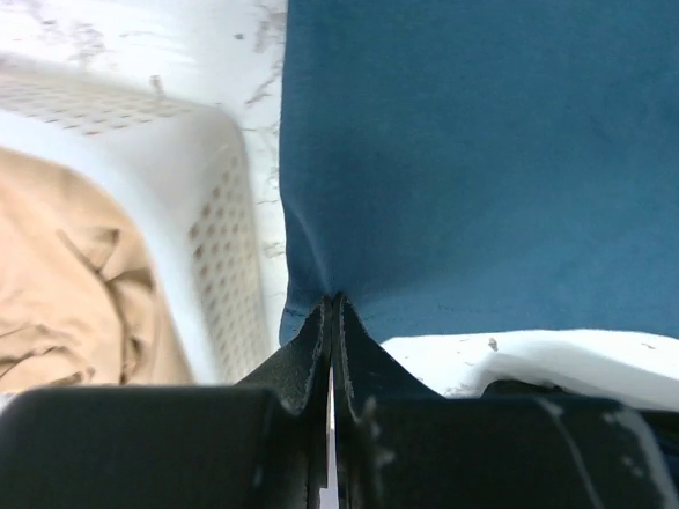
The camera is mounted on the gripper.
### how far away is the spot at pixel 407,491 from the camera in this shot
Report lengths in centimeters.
About 3.0 cm

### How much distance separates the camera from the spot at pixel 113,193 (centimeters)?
About 13.3 cm

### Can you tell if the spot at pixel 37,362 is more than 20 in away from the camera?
No

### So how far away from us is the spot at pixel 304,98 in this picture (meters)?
About 0.188 m

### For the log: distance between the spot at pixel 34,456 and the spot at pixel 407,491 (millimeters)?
About 26 mm

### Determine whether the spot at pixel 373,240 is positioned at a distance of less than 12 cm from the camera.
No

